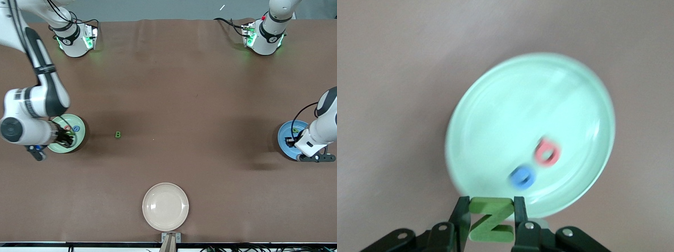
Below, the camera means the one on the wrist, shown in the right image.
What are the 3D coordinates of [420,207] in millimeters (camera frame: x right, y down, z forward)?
(-107, 102, 271)

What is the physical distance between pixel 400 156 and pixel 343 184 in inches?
2.78

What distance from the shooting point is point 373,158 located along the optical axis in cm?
24.4

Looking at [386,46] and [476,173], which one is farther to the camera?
[476,173]

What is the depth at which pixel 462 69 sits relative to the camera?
0.775 ft

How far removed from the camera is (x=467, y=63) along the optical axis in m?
0.24

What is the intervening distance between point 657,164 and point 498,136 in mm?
251

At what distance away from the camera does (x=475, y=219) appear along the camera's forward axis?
0.16m

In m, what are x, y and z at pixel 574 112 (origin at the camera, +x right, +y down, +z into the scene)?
(0.085, -0.017, 0.270)

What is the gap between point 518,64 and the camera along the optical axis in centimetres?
22.9

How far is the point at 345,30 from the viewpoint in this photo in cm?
20.7

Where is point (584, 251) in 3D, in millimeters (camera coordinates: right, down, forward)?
(34, 54, 93)

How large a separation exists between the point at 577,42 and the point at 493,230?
21.7 cm

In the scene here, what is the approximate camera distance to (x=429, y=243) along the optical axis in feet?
0.33

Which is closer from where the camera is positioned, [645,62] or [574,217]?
[645,62]

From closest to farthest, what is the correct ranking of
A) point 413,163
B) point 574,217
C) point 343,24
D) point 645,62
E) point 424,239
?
point 424,239 → point 343,24 → point 413,163 → point 645,62 → point 574,217

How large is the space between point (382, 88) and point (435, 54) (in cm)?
6.6

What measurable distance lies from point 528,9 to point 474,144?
0.524ft

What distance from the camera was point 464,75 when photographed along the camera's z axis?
239mm

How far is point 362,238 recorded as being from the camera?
0.27m

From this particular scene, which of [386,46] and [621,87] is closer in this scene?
[386,46]

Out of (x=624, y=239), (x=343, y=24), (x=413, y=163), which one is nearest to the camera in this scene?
(x=343, y=24)
